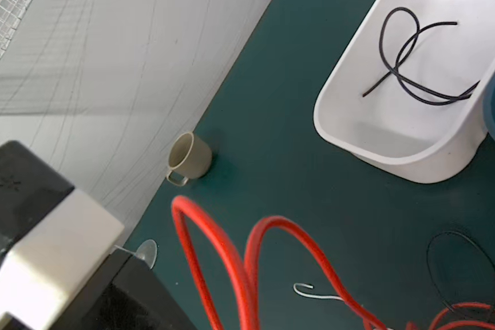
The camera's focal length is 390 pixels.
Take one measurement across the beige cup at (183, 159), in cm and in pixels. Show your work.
Physical size ~ 7.3 cm
Edges: (170, 148), (202, 175)
Size in pixels = sqrt((202 - 170)**2 + (175 - 148)**2) = 42 px
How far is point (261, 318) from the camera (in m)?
0.430
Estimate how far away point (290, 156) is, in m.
0.517
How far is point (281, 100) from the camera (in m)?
0.586
